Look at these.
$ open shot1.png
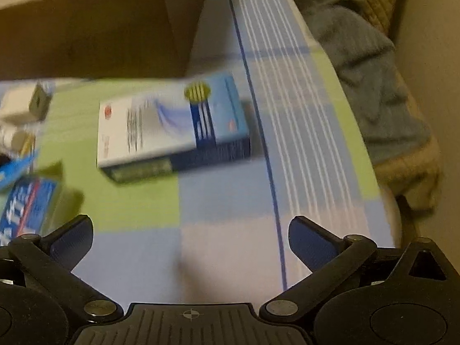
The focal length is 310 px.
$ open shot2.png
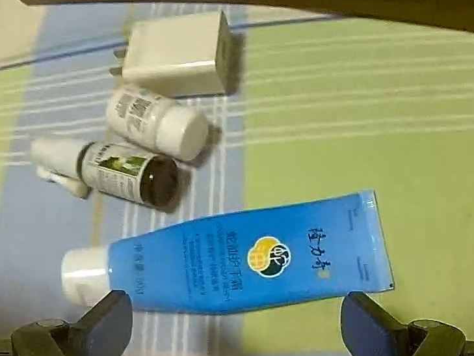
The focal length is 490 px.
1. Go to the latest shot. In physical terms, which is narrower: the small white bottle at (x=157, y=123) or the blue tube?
The small white bottle
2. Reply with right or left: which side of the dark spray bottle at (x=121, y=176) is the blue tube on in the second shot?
Right
